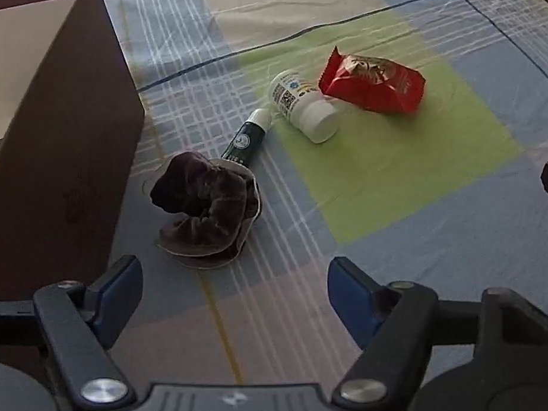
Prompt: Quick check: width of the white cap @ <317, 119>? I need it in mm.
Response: 24 millimeters

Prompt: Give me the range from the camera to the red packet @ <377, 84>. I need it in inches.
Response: 10.9 inches

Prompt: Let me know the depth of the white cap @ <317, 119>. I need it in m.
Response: 0.266 meters

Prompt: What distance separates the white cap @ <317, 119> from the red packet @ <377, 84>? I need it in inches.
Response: 2.0 inches

